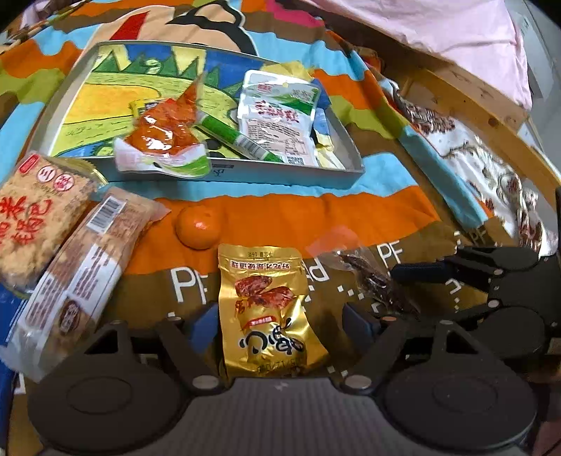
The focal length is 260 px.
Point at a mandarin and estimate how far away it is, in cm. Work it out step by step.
Location: (197, 228)
Endpoints: (197, 250), (199, 205)
Apparent span = sqrt((199 - 197)^2 + (250 - 205)^2) = 45 px
Physical span: about 3.2 cm
Depth = focal length * physical span / apparent span = 260 * 3.2 / 45 = 18.5 cm
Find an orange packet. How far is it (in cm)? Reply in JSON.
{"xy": [164, 133], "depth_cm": 17.6}
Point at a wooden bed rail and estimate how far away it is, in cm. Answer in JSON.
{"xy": [473, 102], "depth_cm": 42.7}
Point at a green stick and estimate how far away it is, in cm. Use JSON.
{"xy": [238, 140], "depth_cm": 24.8}
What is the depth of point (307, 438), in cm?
4.1
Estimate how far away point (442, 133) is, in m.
0.432
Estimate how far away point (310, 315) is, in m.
0.167
